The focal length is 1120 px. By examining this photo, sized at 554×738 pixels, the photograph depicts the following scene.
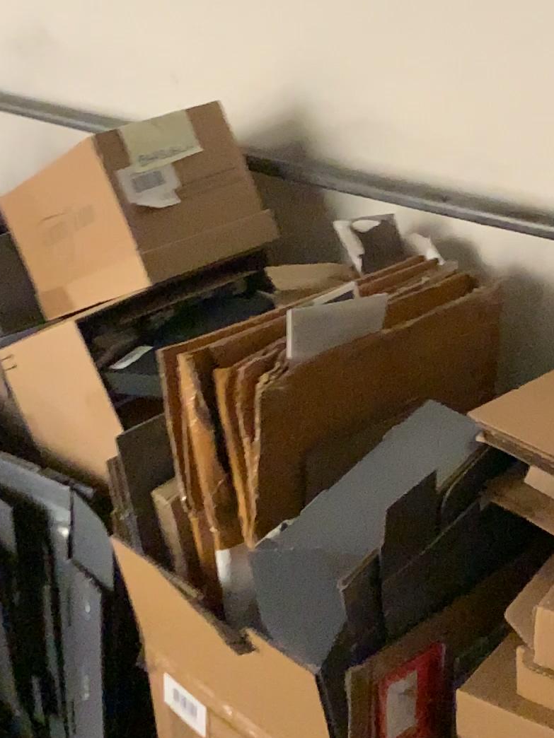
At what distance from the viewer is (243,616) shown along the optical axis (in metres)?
1.51

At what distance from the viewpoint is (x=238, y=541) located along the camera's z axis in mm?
1464

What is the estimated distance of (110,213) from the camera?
1.75 m

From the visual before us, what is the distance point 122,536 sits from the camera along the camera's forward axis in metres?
1.77

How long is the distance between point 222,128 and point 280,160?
12cm

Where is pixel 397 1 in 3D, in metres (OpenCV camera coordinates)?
(0.18, -0.56, 1.70)

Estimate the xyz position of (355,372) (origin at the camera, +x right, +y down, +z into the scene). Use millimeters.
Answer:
(101, 4, 1447)

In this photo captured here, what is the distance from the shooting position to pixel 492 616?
147 cm

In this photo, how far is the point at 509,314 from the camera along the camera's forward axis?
1683mm

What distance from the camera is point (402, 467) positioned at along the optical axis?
52.3 inches

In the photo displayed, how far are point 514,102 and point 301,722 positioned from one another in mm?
913

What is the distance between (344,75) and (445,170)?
9.4 inches

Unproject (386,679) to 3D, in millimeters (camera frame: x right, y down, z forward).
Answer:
(132, 371, 1347)

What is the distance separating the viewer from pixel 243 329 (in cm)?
148

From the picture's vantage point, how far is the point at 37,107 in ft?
8.08
